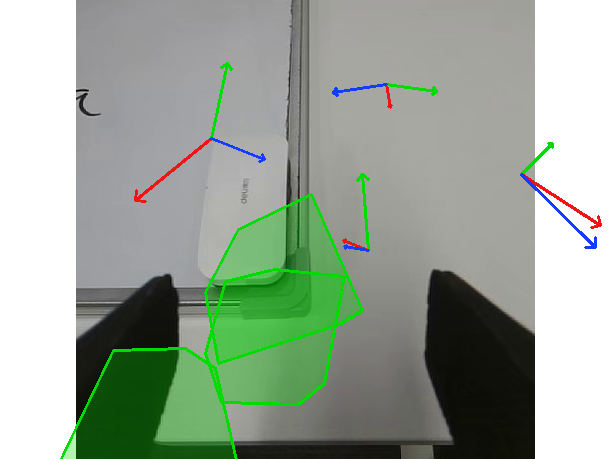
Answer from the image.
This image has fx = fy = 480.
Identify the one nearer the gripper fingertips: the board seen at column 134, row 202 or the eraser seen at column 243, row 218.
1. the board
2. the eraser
2
